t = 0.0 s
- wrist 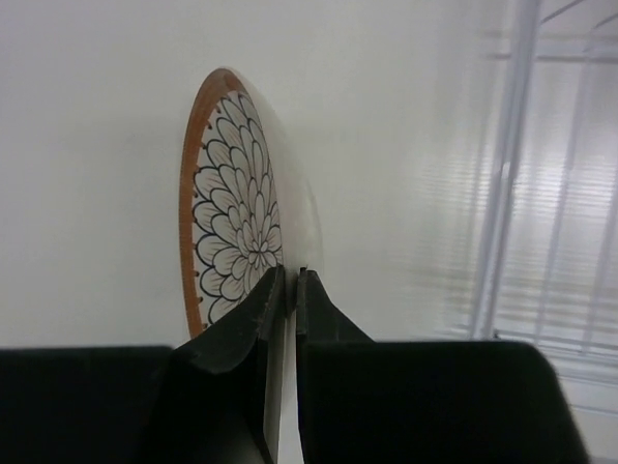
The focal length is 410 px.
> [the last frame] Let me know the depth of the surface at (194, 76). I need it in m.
~0.308 metres
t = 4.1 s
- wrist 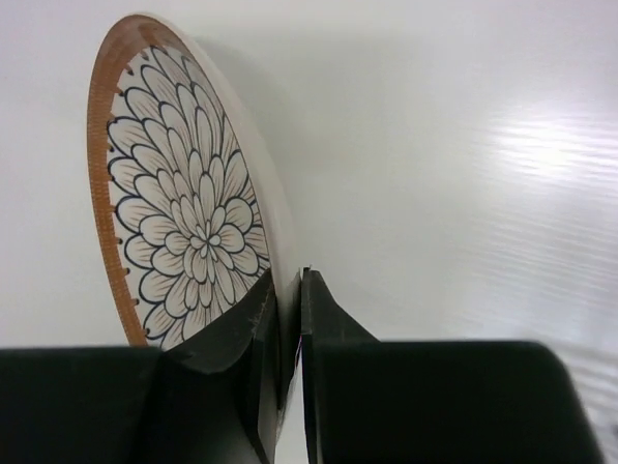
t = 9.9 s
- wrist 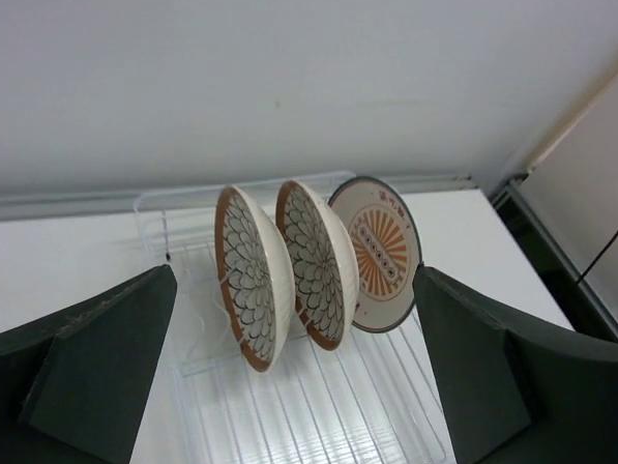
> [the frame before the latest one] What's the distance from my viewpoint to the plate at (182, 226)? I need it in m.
~0.209 metres
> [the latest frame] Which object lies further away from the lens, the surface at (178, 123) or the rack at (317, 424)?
the surface at (178, 123)
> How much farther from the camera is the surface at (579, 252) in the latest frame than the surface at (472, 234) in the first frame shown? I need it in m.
0.600 metres
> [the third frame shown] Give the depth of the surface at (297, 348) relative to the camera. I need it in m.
~0.538 metres
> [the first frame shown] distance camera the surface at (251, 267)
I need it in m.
~0.192 metres
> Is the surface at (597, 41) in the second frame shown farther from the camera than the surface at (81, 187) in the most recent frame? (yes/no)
no
